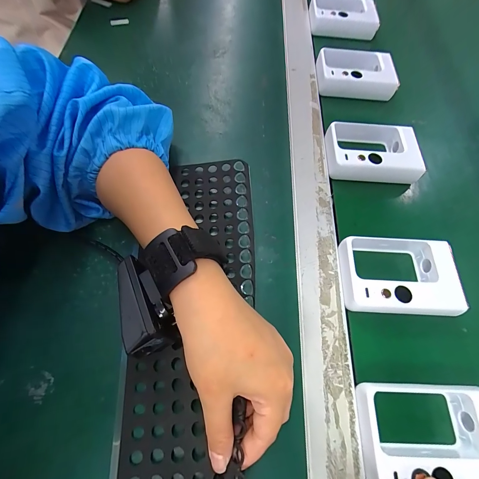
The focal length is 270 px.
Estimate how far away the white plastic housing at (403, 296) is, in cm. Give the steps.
Endpoints: (340, 272), (459, 278)
True span ≈ 10.6 cm
Span in the image = sqrt((459 - 340)^2 + (278 - 272)^2) = 119 px
Depth = focal length * true span / span in the image = 270 * 10.6 / 119 = 24.1 cm
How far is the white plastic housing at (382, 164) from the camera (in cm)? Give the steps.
Endpoints: (325, 152), (423, 158)
True span ≈ 10.6 cm
Span in the image = sqrt((423 - 325)^2 + (158 - 152)^2) = 98 px
Depth = focal length * true span / span in the image = 270 * 10.6 / 98 = 29.2 cm
